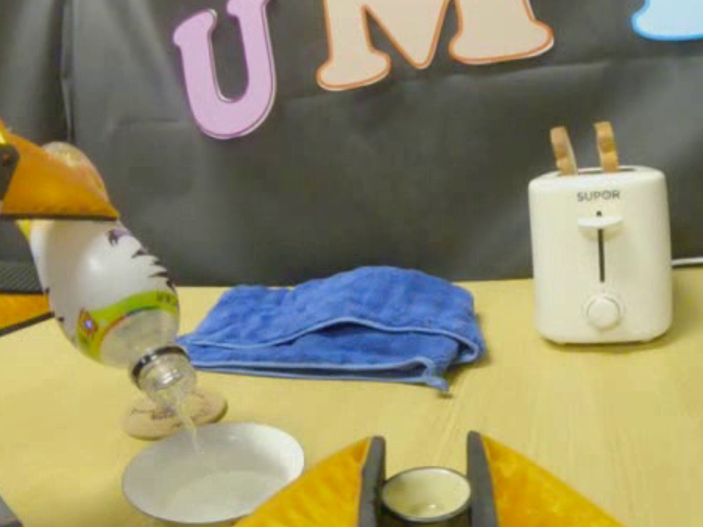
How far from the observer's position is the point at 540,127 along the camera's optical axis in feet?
2.234

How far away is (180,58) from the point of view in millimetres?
961

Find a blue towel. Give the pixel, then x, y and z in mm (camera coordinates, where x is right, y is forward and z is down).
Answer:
(343, 325), at (-9, 496, 69)

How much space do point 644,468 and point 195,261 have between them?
0.978m

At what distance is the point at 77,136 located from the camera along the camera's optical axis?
115.8 centimetres

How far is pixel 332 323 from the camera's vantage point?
49.2 centimetres

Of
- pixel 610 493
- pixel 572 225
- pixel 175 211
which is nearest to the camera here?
pixel 610 493

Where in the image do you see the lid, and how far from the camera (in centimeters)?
(424, 496), 12.0 centimeters

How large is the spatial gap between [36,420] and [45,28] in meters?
1.217

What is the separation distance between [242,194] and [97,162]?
491 mm

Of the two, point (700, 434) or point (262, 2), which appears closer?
point (700, 434)

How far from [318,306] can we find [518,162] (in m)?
0.406

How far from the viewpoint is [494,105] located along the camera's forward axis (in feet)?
2.313

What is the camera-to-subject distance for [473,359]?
436 millimetres

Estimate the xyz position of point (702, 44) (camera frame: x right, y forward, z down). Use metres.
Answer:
(0.479, 0.512, -0.351)

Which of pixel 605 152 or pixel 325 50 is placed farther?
pixel 325 50

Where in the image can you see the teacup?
(211, 477)

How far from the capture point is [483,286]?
2.317 ft

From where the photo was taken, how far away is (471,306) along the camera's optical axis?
545 mm

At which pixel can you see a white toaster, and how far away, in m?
(599, 256), 0.397 m

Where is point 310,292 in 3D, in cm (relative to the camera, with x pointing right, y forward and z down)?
(-4.8, 58.1, 3.8)
